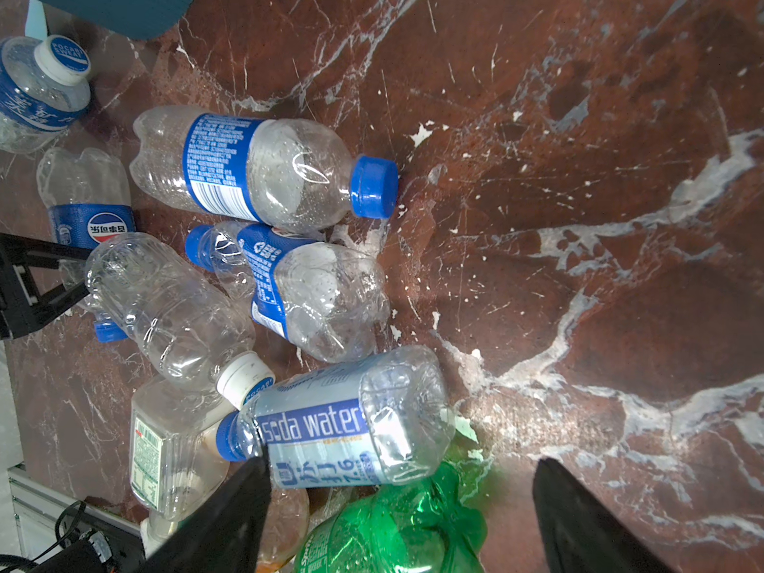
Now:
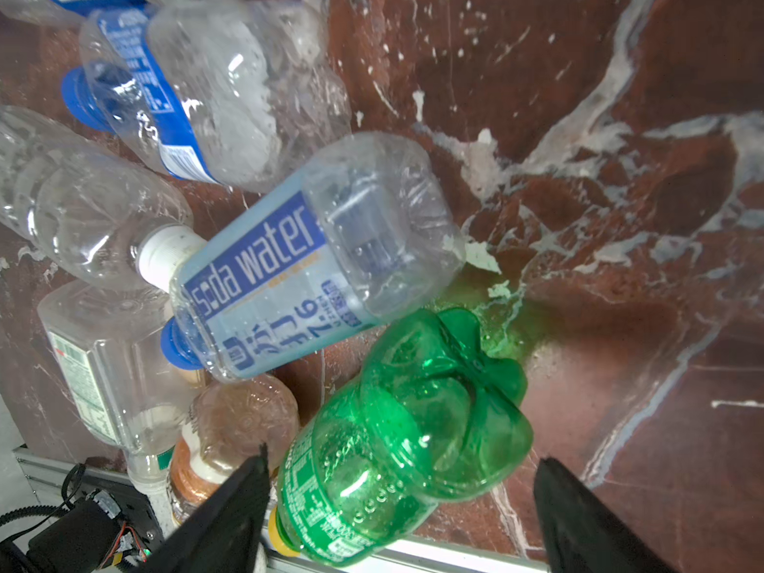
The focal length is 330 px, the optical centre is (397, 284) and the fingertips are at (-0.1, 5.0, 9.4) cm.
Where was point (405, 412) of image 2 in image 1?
[401, 548]
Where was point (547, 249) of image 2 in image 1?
[509, 436]
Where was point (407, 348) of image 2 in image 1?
[407, 499]
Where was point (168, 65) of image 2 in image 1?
[282, 281]
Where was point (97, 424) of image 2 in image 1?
[146, 491]
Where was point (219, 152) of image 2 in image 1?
[300, 335]
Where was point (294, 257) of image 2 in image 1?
[345, 433]
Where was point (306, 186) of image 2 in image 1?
[362, 398]
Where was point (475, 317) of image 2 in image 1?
[457, 471]
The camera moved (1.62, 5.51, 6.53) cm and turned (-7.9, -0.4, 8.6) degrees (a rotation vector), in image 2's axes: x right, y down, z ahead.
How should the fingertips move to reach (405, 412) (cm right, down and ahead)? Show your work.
In image 1: (401, 548)
Lens distortion: small, but non-square pixels can throw off triangulation
Depth by eye ≈ 10.3 cm
Right of the camera ≈ 0.3 cm
Down from the camera ≈ 3.7 cm
Offset = (right, down, depth) − fingertips = (0.3, 3.7, 10.3) − (-0.1, 5.0, 9.4) = (0.4, -1.3, 0.9) cm
Would the fingertips close on that exact spot? maybe
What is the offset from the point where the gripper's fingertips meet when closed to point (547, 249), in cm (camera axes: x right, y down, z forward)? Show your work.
In image 1: (509, 436)
Lens distortion: small, but non-square pixels can throw off triangulation
Depth by eye ≈ 12.4 cm
Right of the camera = (x − centre x) × depth / focal length = (547 − 397) × 12.4 / 330 = 5.6 cm
Down from the camera = (y − centre y) × depth / focal length = (249 − 284) × 12.4 / 330 = -1.3 cm
Offset = (right, down, depth) − fingertips = (5.6, -1.3, 12.4) − (-0.1, 5.0, 9.4) = (5.7, -6.3, 3.0) cm
Would the fingertips close on that exact spot? no
